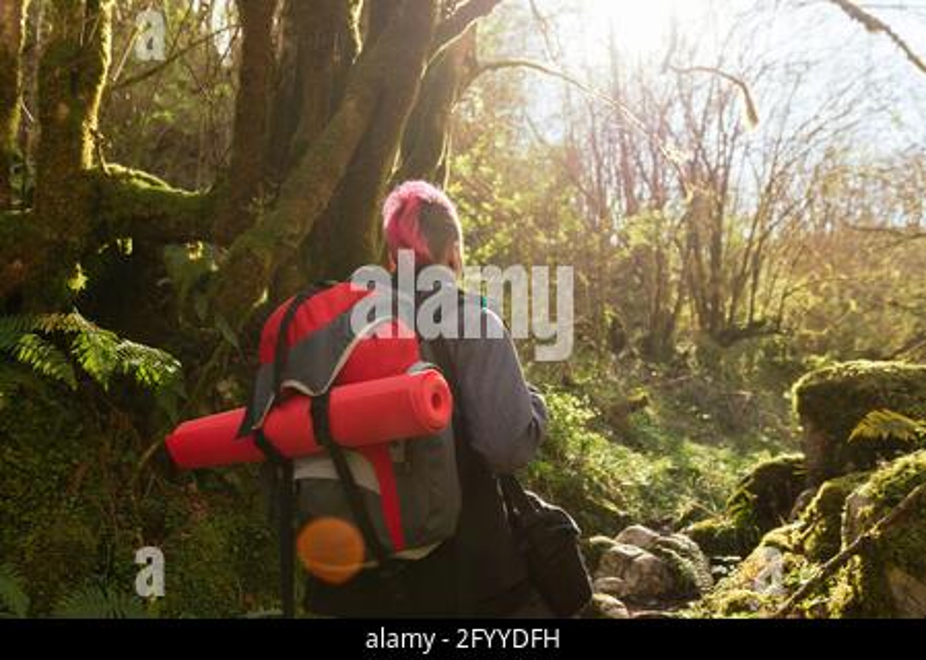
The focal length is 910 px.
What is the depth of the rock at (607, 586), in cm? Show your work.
Edges: (592, 582), (626, 589)
True size ≈ 27.5 cm
Size in pixels = √((626 - 592)² + (589 - 582)²) = 35 px
Distance from the camera = focal length × true size / size in pixels = 910 × 27.5 / 35 = 715.0 cm
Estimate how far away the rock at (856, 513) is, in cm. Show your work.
Edges: (855, 489), (855, 540)
True size ≈ 24.8 cm
Size in pixels = 540 - 489 = 51 px
Distance from the camera = focal length × true size / size in pixels = 910 × 24.8 / 51 = 442.5 cm
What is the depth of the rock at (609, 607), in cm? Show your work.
Edges: (583, 613), (631, 615)
True size ≈ 30.7 cm
Size in pixels = √((631 - 583)² + (615 - 613)²) = 48 px
Distance from the camera = focal length × true size / size in pixels = 910 × 30.7 / 48 = 582.0 cm
